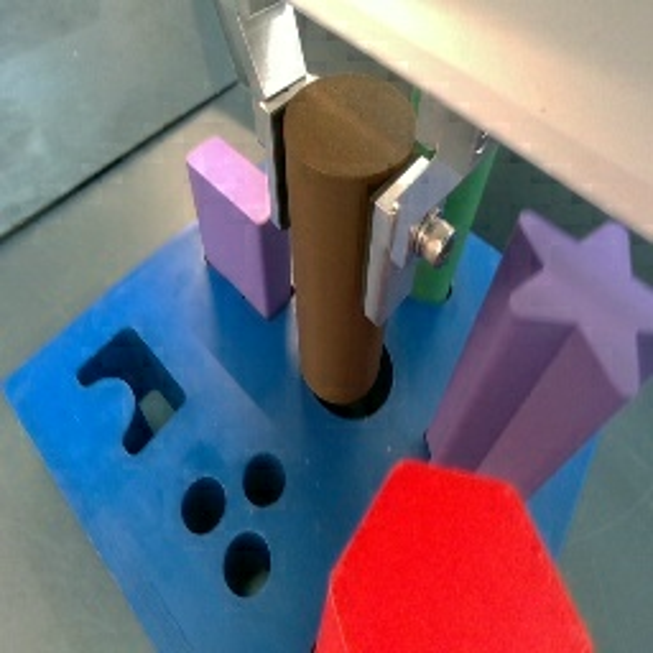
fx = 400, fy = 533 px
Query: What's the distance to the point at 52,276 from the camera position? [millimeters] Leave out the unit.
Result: 282
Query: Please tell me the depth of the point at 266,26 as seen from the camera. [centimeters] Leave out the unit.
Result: 11.9
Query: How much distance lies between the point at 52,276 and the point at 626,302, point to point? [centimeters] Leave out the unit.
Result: 32.5
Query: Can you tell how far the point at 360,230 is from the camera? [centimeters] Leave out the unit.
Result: 11.9
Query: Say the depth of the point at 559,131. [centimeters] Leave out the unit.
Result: 6.4
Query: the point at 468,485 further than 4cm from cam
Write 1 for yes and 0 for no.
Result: 1
